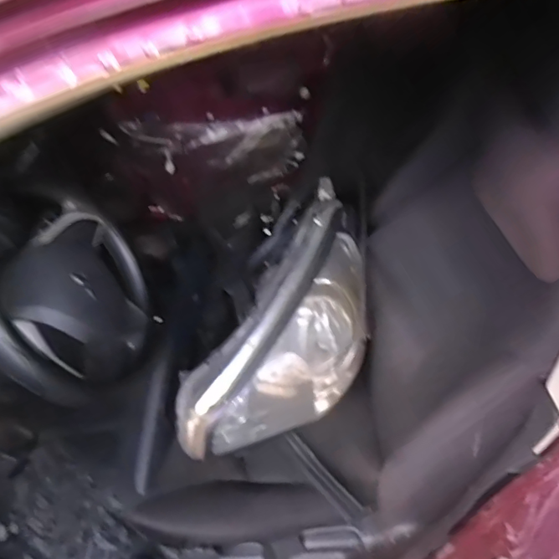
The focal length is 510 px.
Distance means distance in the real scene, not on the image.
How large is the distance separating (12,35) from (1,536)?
1193 mm

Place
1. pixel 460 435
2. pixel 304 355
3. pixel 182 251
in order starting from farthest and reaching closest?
1. pixel 182 251
2. pixel 304 355
3. pixel 460 435

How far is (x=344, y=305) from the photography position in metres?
0.976

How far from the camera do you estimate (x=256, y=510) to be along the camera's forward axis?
2.949 feet

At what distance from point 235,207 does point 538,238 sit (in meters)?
1.224

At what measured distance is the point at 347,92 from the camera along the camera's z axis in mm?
1556

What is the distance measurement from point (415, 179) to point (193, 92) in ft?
2.695

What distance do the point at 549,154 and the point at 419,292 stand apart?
14.08 inches

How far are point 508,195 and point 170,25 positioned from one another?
477mm

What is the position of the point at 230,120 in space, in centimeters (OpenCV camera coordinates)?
(-16.0, -52.2, 167.8)

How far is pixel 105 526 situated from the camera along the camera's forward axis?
1.136m

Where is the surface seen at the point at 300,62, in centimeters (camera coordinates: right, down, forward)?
(6.2, -65.5, 154.7)

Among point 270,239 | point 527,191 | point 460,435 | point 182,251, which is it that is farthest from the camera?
point 182,251

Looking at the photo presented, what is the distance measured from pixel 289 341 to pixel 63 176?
1.994ft

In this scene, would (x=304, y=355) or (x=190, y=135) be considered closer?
(x=304, y=355)

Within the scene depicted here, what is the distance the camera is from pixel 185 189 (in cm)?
167.2

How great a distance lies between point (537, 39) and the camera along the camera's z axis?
2.720 feet

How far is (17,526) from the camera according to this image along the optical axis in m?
1.155

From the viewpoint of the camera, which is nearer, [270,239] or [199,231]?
[270,239]

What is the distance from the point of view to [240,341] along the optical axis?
916 millimetres

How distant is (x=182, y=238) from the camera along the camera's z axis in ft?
4.284

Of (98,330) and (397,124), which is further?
(397,124)

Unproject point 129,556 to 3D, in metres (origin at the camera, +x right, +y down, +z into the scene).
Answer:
(-0.321, 0.593, 1.095)
